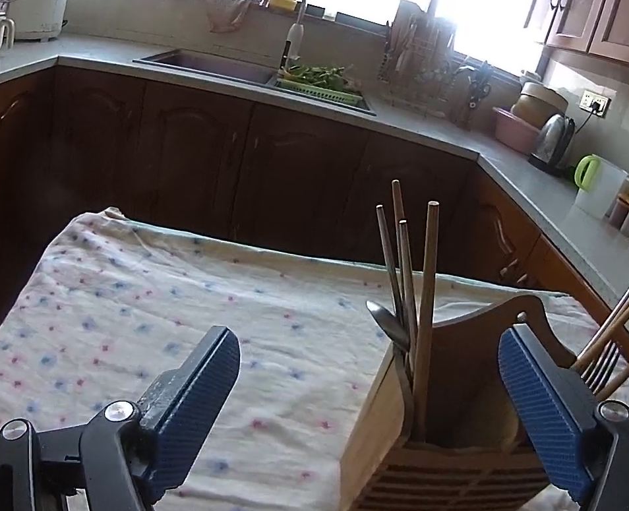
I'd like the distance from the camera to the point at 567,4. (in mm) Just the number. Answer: 1104
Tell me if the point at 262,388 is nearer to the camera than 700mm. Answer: yes
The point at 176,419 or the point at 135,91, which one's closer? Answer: point at 176,419
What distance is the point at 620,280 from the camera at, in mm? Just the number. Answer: 617
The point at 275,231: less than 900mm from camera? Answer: no
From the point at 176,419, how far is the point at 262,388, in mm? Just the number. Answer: 274
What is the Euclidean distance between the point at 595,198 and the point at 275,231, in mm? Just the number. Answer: 1008
